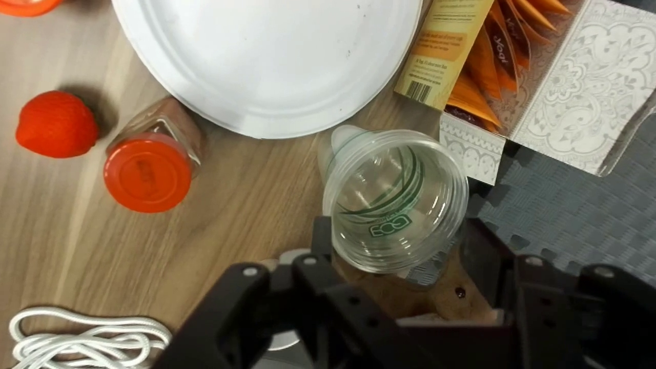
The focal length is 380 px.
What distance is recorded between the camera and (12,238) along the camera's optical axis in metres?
0.303

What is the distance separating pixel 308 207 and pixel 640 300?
0.926 feet

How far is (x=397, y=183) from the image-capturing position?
0.276 metres

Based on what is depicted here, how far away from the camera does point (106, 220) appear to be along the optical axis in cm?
31.7

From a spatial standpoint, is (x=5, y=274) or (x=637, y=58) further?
(x=5, y=274)

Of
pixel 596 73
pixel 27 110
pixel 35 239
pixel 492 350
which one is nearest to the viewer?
pixel 492 350

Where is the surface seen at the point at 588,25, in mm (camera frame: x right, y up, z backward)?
(178, 111, -259)

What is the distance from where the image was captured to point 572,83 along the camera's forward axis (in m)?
0.271

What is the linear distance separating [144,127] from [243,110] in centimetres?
8.9

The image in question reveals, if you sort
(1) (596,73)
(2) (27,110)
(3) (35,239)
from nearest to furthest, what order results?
(2) (27,110) → (1) (596,73) → (3) (35,239)

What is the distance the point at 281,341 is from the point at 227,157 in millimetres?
171

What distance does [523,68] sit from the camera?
285 mm

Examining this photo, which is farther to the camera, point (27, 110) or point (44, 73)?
point (44, 73)

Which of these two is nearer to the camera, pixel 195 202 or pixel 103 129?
pixel 103 129

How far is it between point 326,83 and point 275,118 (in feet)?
0.171

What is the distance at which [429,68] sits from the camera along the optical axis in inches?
11.45

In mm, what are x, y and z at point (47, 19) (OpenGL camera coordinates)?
(-189, 112, -252)

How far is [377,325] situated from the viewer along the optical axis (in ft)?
0.285

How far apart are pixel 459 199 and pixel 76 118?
0.259 m

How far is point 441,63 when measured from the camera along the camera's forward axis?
279mm

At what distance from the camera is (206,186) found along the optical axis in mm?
328

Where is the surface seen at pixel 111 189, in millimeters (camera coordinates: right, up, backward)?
(-118, -2, -203)

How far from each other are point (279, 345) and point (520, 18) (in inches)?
12.78
